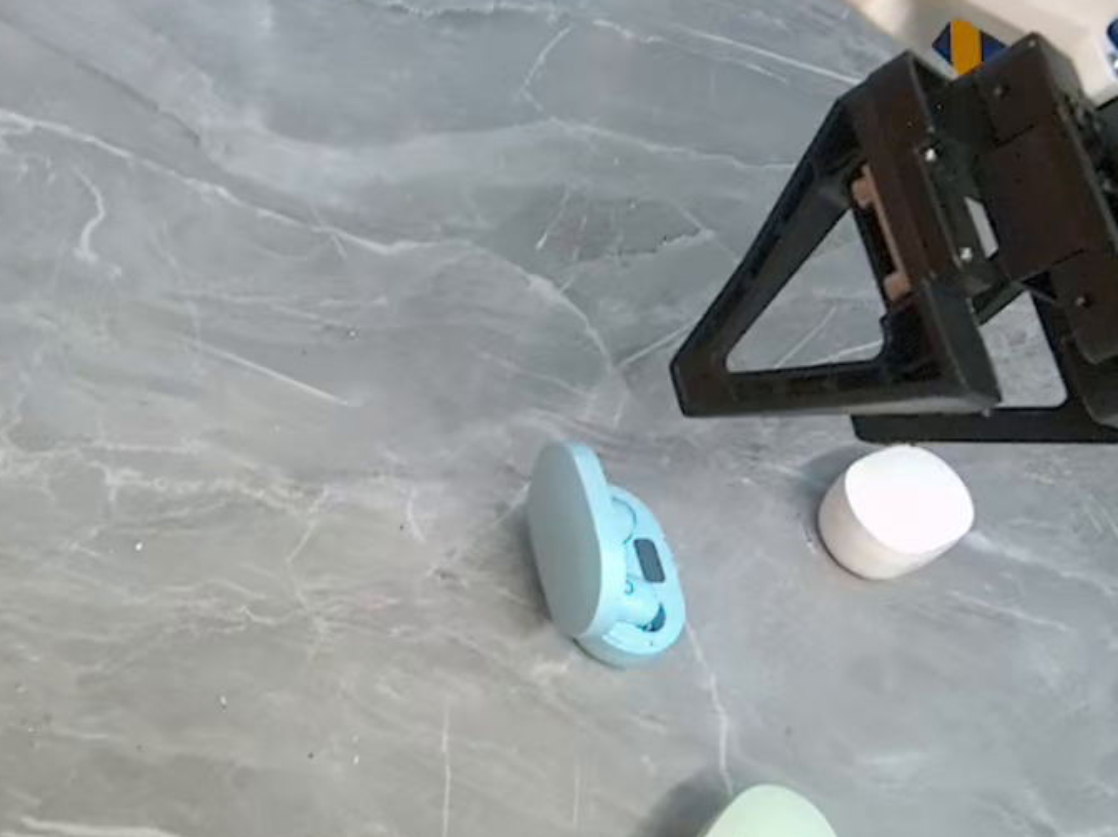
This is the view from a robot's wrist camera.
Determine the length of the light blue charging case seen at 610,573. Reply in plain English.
That's around 72 mm.

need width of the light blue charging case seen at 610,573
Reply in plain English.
I'd put it at 42 mm.

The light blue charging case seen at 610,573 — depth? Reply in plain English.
Its depth is about 348 mm.

